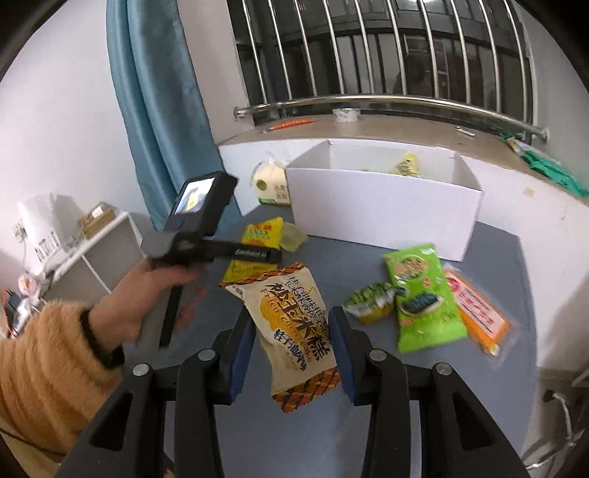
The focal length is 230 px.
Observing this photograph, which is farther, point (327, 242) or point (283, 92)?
point (283, 92)

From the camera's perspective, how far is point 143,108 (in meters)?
0.464

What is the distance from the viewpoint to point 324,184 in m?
0.309

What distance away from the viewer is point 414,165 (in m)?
0.373

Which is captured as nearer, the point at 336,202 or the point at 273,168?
the point at 336,202

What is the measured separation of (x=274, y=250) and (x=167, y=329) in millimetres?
152

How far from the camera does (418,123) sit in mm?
603

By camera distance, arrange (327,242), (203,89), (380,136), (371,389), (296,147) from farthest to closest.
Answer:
(203,89)
(296,147)
(380,136)
(327,242)
(371,389)

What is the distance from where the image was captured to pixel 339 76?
26.79 inches

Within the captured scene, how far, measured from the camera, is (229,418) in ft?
0.576

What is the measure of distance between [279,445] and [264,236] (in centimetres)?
29.0

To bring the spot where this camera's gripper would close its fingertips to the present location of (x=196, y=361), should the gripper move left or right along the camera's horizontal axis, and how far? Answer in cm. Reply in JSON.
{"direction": "left", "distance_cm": 3.5}

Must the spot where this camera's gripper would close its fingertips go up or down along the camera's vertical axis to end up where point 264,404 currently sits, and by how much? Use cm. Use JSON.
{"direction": "down", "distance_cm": 11.1}

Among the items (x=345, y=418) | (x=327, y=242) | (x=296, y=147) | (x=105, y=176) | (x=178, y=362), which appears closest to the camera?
(x=345, y=418)

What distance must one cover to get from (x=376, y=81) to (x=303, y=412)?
998mm

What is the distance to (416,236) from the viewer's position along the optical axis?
28.8 centimetres

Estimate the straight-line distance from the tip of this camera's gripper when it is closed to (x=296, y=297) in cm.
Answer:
1.4

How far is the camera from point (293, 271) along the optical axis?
0.453ft

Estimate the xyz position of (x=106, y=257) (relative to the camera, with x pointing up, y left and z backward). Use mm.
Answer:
(-16, 869, -807)

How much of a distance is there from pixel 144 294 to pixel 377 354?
0.646ft

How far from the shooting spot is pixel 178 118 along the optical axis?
51.2 cm

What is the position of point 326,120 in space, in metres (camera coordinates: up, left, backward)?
(0.498, -0.135, -0.730)

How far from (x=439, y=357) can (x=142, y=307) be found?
0.303 metres

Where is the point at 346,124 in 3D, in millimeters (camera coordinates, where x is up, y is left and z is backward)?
(414, -177, -619)

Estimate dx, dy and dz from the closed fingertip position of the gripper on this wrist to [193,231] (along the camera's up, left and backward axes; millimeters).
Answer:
(59, 97, -79)

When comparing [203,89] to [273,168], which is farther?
[203,89]

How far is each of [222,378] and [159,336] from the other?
0.183 meters
